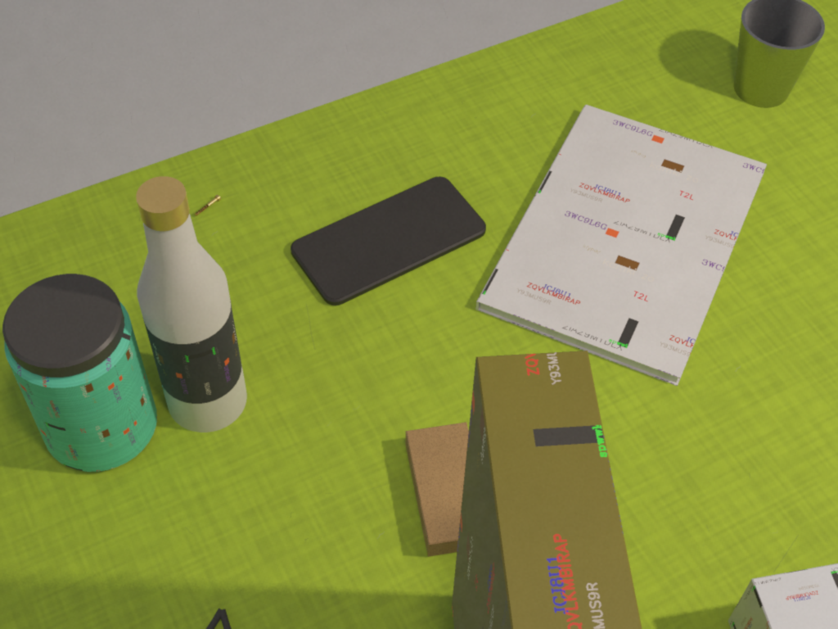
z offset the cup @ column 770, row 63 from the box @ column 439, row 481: 0.208 meters
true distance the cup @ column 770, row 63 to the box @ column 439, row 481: 0.496 meters
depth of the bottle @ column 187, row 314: 0.799 meters
